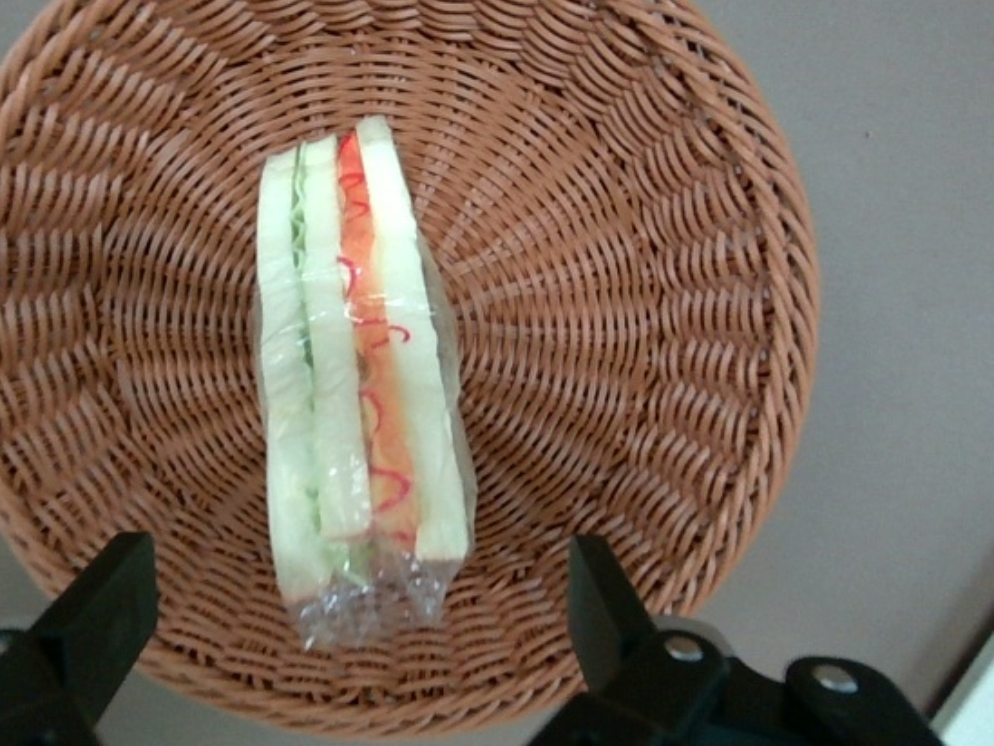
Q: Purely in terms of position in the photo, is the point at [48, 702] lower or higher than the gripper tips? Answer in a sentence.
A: In the photo, the point at [48, 702] appears lower than the gripper tips.
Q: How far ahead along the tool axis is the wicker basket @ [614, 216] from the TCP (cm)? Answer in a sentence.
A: The remaining forward travel before the fingers are even with the wicker basket is 11.5 centimetres.
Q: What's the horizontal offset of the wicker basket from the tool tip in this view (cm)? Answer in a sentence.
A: For the fingers to line up with the wicker basket, the hand should shift 8.6 centimetres right.
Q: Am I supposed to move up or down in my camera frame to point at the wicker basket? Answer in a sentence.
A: In my own camera frame, to point at the wicker basket I have to go up.
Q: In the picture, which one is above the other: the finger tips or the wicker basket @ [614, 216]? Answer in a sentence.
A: In the picture, the wicker basket @ [614, 216] is above the finger tips.
